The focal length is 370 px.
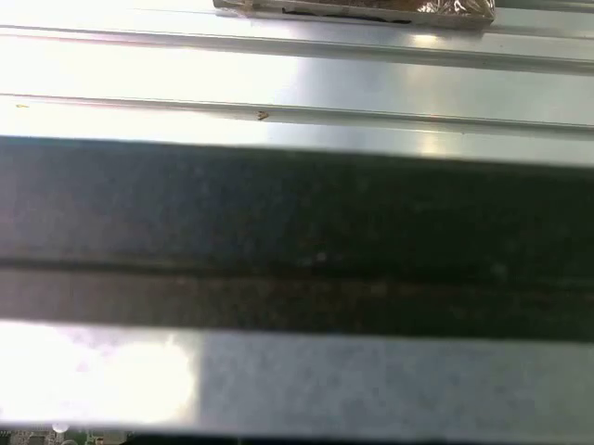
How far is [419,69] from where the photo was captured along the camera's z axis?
0.687 feet

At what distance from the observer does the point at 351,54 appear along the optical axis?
0.688 feet

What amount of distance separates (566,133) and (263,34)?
18.3 centimetres

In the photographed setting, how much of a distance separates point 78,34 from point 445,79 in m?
0.210

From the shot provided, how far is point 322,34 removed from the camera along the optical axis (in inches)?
8.26

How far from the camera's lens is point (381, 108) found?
0.678 feet

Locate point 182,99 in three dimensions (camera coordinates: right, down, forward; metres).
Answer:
(-0.062, -0.071, 0.204)

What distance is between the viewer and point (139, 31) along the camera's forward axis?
0.207 m

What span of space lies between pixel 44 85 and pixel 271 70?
0.415 feet

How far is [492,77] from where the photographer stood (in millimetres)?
210

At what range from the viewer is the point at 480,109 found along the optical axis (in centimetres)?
20.7

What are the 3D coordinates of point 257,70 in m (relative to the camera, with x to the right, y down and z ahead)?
(-0.021, -0.088, 0.207)

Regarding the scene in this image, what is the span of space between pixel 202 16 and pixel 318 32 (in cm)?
6.7

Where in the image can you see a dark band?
(298, 240)

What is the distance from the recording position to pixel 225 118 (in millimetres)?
207
